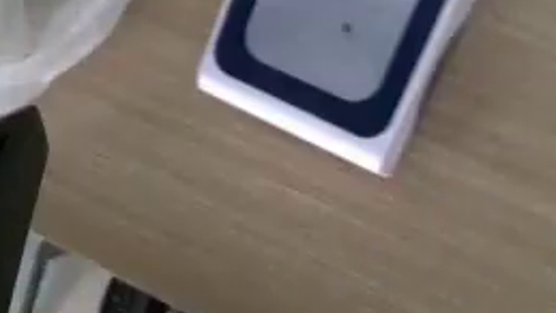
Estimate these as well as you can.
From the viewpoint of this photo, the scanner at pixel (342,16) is 10.9 inches away.
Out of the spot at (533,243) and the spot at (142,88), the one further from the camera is the spot at (142,88).
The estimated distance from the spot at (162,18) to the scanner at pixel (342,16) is 4.9 inches.
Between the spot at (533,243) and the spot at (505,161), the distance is 1.5 inches.
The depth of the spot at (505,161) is 12.4 inches.
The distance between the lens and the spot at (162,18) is 14.4 inches.
